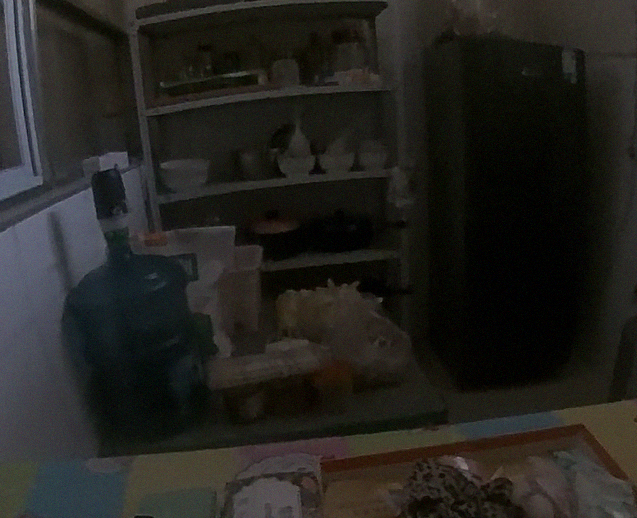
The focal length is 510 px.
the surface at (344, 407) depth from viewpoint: 1.10 m
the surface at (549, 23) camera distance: 2.15 m
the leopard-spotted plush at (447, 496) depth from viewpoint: 0.37 m
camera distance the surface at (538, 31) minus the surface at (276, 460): 1.73 m
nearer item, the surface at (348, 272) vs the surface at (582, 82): the surface at (582, 82)
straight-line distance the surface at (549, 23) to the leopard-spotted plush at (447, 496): 2.49 m
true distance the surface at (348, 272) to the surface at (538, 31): 1.58 m
